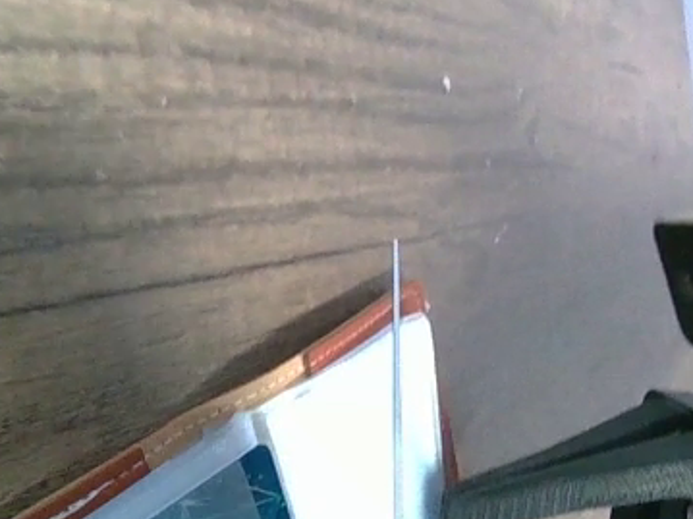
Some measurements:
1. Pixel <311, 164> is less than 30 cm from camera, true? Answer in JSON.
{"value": true}
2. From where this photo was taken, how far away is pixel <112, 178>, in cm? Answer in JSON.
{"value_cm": 14.2}
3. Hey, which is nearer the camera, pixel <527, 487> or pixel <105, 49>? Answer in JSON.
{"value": "pixel <105, 49>"}
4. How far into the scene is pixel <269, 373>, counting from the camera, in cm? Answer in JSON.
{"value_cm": 15.8}
